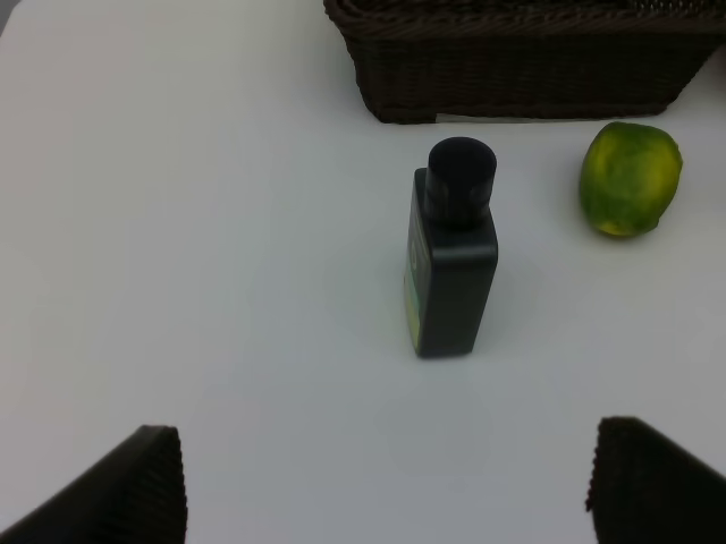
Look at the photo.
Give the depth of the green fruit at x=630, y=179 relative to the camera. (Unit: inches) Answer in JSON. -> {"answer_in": 17.1}
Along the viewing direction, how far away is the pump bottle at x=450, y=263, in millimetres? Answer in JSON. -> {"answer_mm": 336}
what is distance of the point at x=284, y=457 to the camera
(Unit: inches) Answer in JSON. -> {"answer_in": 14.8}
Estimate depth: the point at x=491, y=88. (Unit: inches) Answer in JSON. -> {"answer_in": 19.7}
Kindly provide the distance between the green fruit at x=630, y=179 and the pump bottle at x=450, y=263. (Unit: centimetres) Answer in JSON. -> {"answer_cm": 16.6}
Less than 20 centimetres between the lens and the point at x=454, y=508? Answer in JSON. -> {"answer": false}
